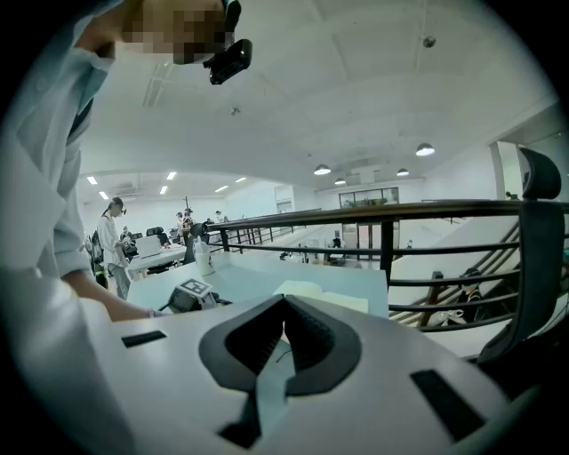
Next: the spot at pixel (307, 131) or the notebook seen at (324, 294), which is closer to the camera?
notebook seen at (324, 294)

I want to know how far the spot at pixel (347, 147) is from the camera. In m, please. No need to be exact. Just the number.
4.6

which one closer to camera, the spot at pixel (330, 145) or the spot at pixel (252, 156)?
spot at pixel (252, 156)

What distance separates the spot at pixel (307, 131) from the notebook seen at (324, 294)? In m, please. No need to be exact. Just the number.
4.8

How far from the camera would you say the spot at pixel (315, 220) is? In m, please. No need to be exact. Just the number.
0.8

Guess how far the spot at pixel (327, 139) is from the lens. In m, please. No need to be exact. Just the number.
4.2

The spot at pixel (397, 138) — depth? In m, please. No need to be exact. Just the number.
3.5

